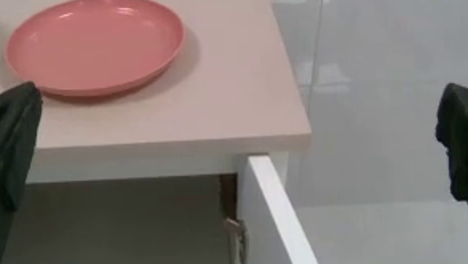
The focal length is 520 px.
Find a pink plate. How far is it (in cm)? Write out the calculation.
Position in the image: (98, 45)
Endpoints: (5, 56), (184, 36)
Apparent span = √((184 - 5)² + (56 - 36)²) = 180 px
Actual span ≈ 16.5 cm
Depth = focal length · actual span / apparent span = 520 · 16.5 / 180 = 47.7 cm
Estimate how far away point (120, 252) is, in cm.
73.6
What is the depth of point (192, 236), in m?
0.748
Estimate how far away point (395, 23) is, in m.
1.036
